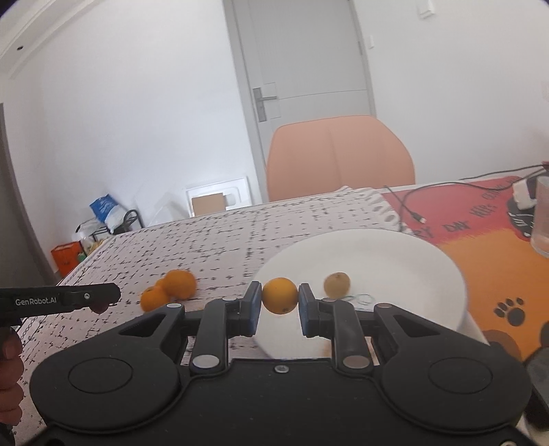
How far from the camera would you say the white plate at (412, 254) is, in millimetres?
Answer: 253 millimeters.
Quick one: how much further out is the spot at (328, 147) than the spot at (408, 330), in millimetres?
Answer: 713 millimeters.
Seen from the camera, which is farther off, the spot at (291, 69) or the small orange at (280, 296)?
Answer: The spot at (291, 69).
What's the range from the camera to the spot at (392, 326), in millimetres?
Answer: 73 millimeters.
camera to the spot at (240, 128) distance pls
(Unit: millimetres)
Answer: 1617 millimeters.
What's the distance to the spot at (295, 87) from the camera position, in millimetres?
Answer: 1499 millimeters.
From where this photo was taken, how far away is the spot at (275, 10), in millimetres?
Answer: 1258 millimeters.
